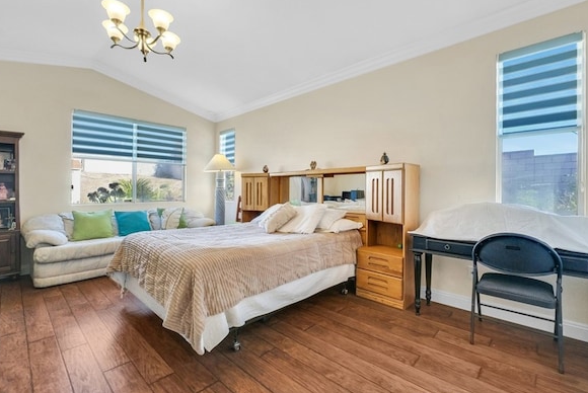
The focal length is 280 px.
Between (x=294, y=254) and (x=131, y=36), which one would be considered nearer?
(x=294, y=254)

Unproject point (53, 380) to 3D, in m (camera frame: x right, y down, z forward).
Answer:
(-1.51, 1.15, 1.73)

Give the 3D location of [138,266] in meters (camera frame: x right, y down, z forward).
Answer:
(-1.37, 0.62, 2.43)

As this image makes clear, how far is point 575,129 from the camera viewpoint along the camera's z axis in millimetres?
2272

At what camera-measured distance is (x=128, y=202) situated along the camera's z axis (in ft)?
16.0

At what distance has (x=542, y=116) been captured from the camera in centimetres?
242

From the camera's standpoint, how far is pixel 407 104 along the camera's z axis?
318 centimetres

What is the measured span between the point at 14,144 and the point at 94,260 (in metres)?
1.85

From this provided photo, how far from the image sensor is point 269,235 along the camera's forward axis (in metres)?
2.97

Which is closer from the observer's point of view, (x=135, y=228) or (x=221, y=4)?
(x=221, y=4)

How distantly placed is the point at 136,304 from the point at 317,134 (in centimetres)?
312

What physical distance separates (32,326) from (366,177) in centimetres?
347

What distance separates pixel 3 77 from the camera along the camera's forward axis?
3711 millimetres

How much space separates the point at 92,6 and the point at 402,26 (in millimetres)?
3346

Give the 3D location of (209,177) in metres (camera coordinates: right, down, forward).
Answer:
(-1.83, -0.41, 5.93)

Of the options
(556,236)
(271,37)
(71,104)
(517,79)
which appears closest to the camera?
(556,236)

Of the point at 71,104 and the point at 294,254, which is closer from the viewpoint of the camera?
the point at 294,254

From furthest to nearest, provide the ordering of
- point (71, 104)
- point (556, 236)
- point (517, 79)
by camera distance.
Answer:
point (71, 104) → point (517, 79) → point (556, 236)

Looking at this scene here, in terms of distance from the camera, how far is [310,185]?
3.98m

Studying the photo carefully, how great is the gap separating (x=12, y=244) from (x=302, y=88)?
446 centimetres

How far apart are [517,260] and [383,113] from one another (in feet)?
6.86

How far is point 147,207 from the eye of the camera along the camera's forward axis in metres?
5.08

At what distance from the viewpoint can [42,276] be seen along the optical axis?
3.29 metres
